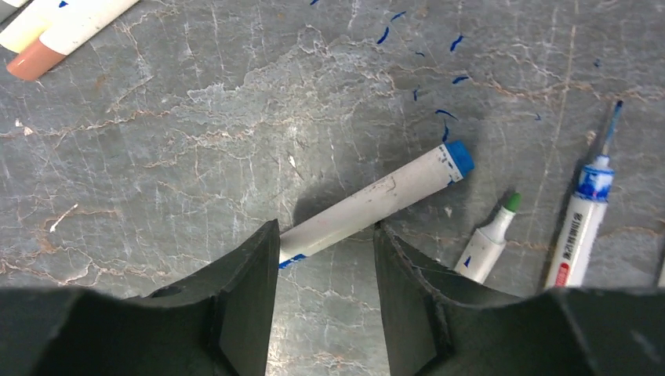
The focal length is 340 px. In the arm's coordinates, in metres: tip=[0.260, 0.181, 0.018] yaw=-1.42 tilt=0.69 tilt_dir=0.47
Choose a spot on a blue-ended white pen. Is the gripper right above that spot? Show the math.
Blue-ended white pen: at (377, 200)
Where the gripper would land: (327, 227)
Error right in the image ≈ 0.021 m
Error up in the image ≈ 0.014 m
Image right, in the arm's axes = (cos(yaw), sin(yaw)) = (cos(-1.42), sin(-1.42)) = (0.150, -0.989)
Image up, in the arm's axes = (-sin(yaw), cos(yaw)) = (0.989, 0.150)
Move = error right × image right + error up × image up = 0.021 × (0.150, -0.989) + 0.014 × (0.989, 0.150) = (0.017, -0.019) m
Target = tip + move = (0.260, 0.181) + (0.017, -0.019) = (0.277, 0.162) m
Length of the move = √(0.017² + (-0.019)²) = 0.025 m
Lined up (within 0.02 m)? 0.025 ≥ 0.02, so no
